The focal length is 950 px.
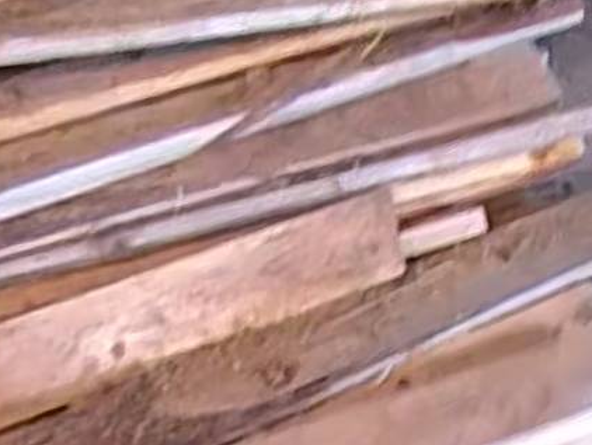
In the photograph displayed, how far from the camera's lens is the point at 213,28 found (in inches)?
27.71

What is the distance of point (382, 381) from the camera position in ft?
2.144

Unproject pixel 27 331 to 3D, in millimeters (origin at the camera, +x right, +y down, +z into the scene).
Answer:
(-172, 71, 625)

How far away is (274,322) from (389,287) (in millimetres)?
90

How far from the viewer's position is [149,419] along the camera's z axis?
0.602 meters

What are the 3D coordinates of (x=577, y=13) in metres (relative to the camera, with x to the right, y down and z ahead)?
(0.234, -0.174, 0.775)

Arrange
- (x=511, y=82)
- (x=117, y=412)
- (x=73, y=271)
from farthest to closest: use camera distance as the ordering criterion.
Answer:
1. (x=511, y=82)
2. (x=73, y=271)
3. (x=117, y=412)

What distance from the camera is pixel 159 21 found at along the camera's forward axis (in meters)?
0.692

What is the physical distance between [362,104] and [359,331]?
0.574 feet

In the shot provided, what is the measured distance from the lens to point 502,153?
0.703 meters

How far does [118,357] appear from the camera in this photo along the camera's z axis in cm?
63.8

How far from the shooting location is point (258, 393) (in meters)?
0.621

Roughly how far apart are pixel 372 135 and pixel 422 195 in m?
0.060

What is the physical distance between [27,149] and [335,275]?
0.232 metres

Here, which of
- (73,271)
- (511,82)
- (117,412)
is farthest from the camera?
(511,82)

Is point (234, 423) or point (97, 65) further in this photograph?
point (97, 65)

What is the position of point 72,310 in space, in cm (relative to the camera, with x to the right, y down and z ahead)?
(-14.5, 5.8, 63.2)

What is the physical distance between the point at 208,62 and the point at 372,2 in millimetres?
133

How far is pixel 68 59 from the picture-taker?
27.72 inches

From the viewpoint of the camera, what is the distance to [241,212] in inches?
26.52

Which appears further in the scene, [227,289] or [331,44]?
[331,44]

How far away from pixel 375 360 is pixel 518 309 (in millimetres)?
127
